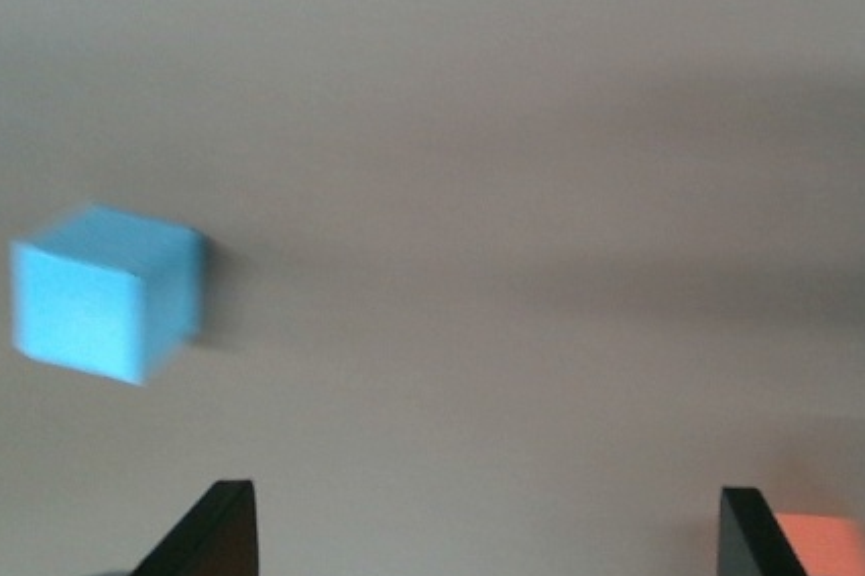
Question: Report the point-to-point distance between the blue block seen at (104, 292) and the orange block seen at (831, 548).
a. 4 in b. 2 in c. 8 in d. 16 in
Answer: d.

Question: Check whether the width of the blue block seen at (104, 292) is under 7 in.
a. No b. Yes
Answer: b.

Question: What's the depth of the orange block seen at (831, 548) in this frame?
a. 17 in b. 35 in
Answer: a.

